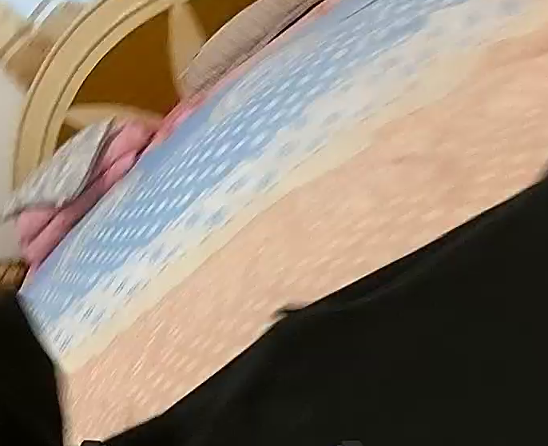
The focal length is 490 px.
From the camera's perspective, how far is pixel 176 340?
38.2 centimetres

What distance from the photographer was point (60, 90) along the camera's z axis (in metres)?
1.751

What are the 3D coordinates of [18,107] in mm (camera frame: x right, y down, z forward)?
(-1009, -514, 1784)

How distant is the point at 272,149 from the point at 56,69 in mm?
1462

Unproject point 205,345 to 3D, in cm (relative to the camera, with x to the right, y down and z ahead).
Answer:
(-4.9, 8.8, 34.3)

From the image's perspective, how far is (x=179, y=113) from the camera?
1.600 metres

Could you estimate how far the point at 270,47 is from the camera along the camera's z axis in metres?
1.366

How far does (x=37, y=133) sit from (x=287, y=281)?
5.913 ft

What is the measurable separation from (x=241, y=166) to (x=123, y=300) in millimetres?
234

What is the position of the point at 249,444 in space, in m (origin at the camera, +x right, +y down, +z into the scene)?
(-0.009, 0.095, 0.198)

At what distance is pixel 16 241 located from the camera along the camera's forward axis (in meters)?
1.967

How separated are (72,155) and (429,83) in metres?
1.280

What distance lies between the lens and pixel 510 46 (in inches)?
15.23

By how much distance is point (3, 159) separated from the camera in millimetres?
1851

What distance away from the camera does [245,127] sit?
0.803m

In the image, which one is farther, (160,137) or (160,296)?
(160,137)

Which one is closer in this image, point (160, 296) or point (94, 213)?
point (160, 296)

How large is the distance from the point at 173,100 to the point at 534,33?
1.588 metres

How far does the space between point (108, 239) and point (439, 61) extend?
73.6 centimetres

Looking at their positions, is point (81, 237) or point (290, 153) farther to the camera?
point (81, 237)

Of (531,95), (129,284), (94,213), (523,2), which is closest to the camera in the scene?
(531,95)

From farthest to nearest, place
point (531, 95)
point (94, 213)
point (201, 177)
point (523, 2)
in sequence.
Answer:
point (94, 213)
point (201, 177)
point (523, 2)
point (531, 95)

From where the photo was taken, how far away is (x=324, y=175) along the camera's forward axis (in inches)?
17.23
